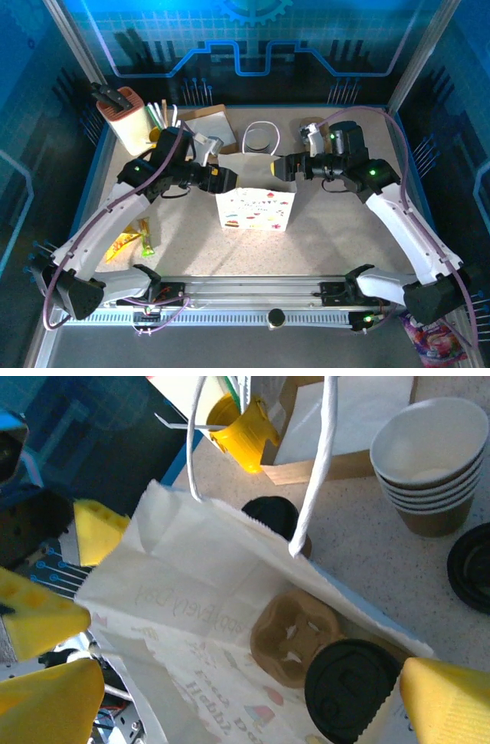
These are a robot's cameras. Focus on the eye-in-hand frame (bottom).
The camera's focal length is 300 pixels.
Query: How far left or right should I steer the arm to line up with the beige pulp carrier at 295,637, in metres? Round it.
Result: 0.06 metres right
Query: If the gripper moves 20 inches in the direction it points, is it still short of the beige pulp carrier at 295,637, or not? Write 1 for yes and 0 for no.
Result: 0
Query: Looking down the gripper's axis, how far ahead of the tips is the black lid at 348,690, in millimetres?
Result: 105 millimetres
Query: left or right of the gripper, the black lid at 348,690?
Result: right
